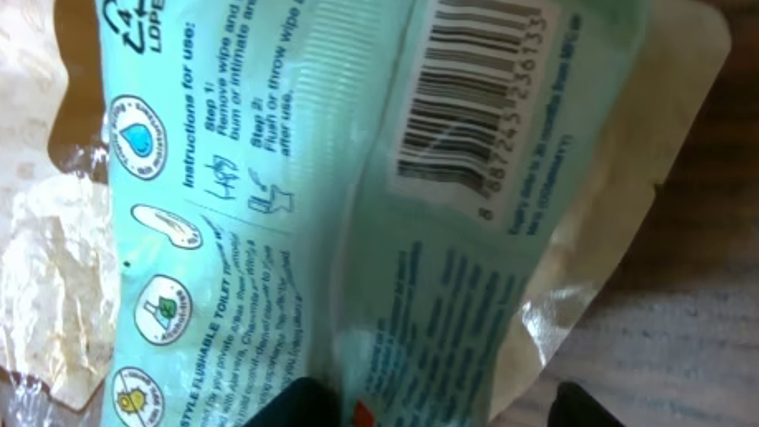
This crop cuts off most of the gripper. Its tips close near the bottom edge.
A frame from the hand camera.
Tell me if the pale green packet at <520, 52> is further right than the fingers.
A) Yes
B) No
A
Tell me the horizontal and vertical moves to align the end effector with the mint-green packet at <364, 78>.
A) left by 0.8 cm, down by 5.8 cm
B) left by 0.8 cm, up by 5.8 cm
B
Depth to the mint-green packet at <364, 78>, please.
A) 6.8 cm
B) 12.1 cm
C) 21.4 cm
A
